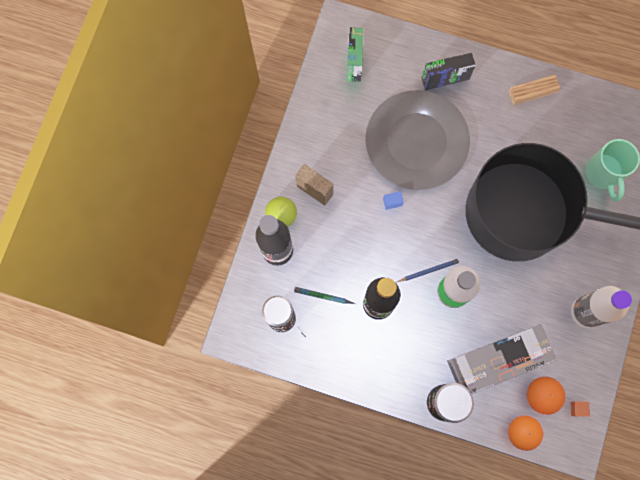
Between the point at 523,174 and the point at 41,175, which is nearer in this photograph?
the point at 41,175

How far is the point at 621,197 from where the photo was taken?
1473 millimetres

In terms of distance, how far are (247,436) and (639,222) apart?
1123mm

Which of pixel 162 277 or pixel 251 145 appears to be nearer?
pixel 162 277

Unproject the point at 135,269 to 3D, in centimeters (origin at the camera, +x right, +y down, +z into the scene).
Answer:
(-37.4, 6.0, 162.9)

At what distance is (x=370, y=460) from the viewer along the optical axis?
2.036 metres

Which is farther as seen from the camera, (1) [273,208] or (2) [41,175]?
(1) [273,208]

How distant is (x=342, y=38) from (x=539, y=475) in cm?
119.2

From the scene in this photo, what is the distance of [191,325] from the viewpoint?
210.9 cm

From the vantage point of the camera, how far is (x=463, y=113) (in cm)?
157.6

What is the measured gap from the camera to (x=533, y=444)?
1401 mm

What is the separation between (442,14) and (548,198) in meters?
0.931

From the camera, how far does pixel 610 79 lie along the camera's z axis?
2.230m

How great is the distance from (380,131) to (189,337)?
2.789 ft

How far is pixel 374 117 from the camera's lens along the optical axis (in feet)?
5.125

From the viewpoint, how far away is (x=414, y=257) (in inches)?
59.86

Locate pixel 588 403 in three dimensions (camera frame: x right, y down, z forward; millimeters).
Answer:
(480, 292, 1438)

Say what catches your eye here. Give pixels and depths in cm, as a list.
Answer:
- mug [616,161]: 154.9 cm
- plate [417,140]: 156.2 cm
